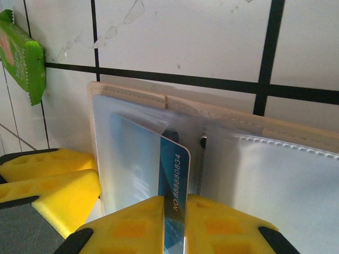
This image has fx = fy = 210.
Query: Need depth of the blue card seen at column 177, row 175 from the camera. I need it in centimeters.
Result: 8.2 cm.
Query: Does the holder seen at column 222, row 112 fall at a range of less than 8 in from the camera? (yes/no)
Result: Yes.
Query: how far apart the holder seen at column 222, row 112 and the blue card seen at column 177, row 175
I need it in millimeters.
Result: 31 mm.
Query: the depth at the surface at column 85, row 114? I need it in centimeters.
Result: 15.3 cm.
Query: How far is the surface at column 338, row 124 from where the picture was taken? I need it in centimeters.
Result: 6.1 cm.
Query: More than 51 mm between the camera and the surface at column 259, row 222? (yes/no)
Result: Yes.
